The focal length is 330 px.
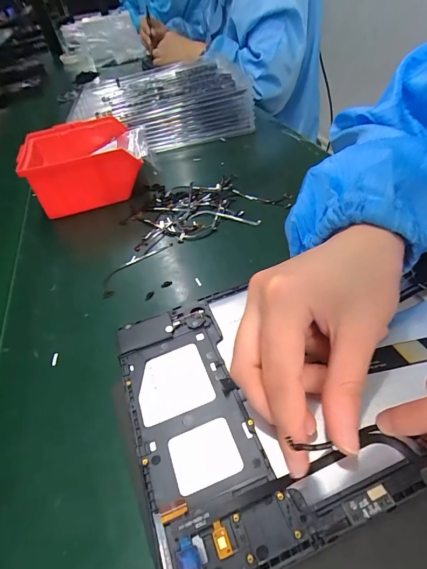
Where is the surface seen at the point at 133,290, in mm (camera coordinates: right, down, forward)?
(-72, 6, 295)

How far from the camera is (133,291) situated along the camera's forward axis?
0.294 meters

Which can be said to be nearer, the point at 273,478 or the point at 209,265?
the point at 273,478

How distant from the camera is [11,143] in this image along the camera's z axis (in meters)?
0.895

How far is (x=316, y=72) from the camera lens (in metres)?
0.746

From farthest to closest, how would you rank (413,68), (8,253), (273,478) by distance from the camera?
(8,253), (413,68), (273,478)

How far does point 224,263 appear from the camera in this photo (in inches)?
12.08

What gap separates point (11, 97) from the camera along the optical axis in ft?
2.665

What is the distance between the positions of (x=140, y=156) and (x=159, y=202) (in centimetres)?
5.4

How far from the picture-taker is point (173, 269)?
307 millimetres

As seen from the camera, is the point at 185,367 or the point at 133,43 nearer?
the point at 185,367

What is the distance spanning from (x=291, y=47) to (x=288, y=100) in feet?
0.447

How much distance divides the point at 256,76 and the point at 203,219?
1.389 feet

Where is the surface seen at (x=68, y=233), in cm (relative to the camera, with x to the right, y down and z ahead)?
(-17.4, -6.1, 39.0)

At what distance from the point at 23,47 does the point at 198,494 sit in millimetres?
1423

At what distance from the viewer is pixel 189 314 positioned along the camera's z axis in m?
0.226

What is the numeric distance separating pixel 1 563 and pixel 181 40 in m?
0.832

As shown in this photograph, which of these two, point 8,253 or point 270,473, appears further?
point 8,253

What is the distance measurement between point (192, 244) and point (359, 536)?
0.849 feet

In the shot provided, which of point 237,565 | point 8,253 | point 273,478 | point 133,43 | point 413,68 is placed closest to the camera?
point 237,565

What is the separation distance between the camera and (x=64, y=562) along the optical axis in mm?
164

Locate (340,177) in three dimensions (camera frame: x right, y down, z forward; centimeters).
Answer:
(8.3, -7.0, 21.4)

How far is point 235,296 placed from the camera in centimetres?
24.1
